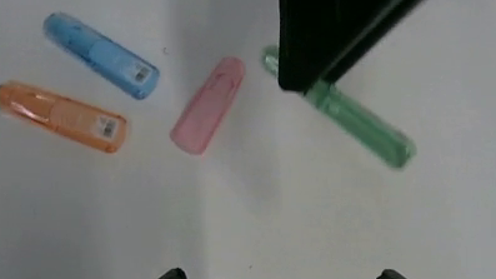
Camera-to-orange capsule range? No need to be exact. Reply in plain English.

Close to 33 cm.

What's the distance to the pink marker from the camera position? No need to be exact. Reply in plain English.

36 cm, roughly.

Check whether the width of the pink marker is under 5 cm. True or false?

True

